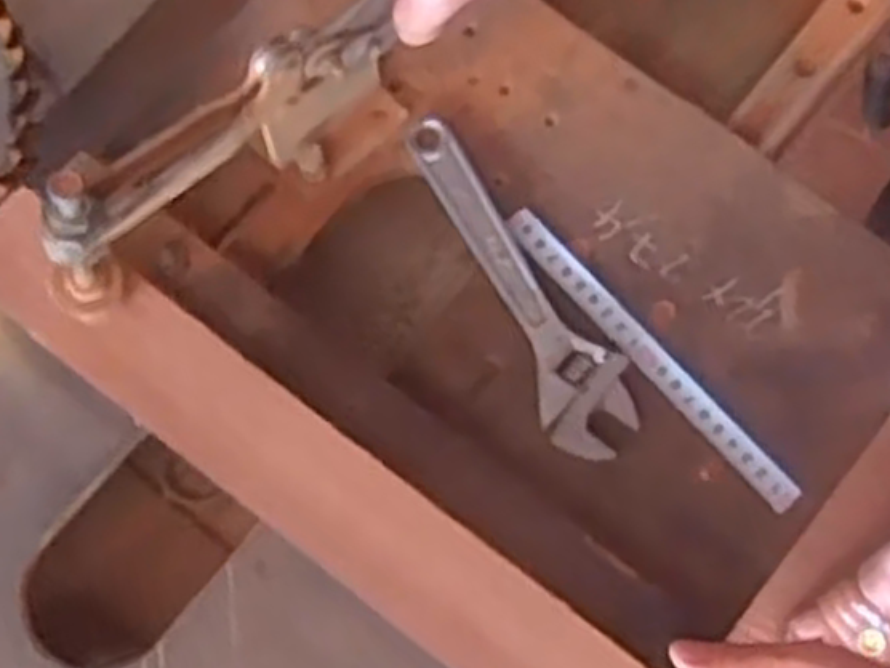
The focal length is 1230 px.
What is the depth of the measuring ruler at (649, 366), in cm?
60.5
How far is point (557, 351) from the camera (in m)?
0.604
